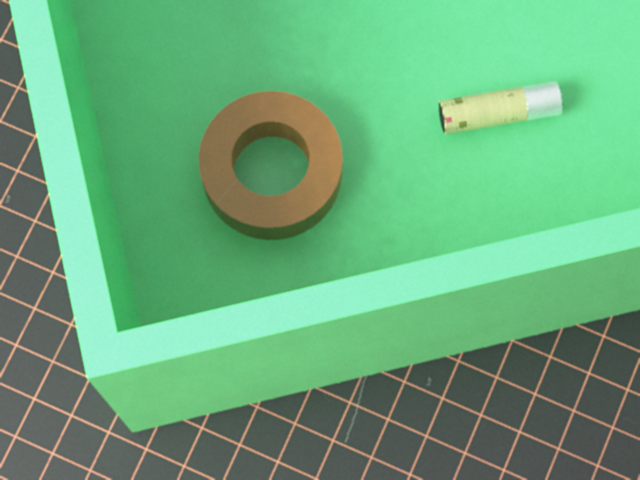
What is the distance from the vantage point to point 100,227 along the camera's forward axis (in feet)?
1.750

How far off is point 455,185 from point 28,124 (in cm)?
18.3

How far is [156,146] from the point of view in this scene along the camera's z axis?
0.640 metres

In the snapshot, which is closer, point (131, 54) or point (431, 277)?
point (431, 277)

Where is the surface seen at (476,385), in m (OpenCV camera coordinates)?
(0.064, 0.059, 0.617)

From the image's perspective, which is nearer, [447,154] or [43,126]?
[43,126]

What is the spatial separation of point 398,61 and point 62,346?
0.186 metres

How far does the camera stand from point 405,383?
617 millimetres

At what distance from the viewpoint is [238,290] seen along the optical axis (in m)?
0.623

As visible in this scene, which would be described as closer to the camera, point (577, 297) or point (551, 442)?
point (577, 297)

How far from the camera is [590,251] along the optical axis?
50.6 cm

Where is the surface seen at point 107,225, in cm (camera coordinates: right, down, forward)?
(-8.0, -0.5, 56.8)

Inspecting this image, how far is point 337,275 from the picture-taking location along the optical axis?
62.5 cm

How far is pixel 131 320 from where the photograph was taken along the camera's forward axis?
1.889 ft

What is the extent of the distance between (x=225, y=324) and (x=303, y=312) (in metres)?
0.026

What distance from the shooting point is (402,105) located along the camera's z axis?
25.38 inches

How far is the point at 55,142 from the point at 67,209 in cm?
2.4

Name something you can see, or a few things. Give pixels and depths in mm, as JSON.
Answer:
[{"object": "battery", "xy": [500, 107], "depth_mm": 629}]
